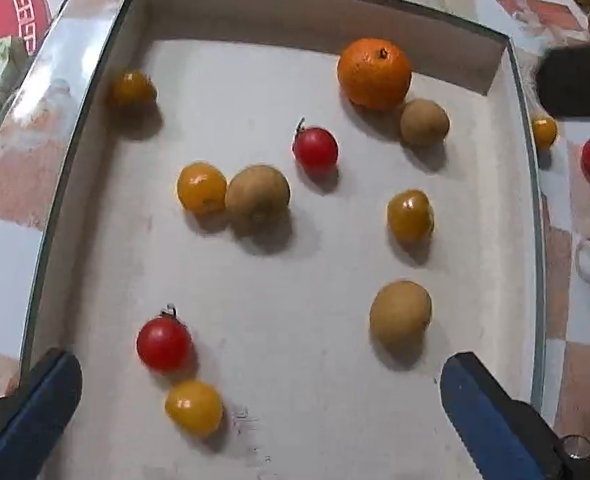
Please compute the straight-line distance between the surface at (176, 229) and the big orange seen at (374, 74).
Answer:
4.5 inches
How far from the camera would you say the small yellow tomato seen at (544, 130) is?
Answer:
8.4 inches
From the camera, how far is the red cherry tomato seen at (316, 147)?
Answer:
7.3 inches
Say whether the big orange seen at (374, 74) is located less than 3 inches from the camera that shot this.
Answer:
no
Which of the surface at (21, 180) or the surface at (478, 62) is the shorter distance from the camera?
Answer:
the surface at (21, 180)
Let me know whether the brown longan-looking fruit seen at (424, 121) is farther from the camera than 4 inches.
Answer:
yes
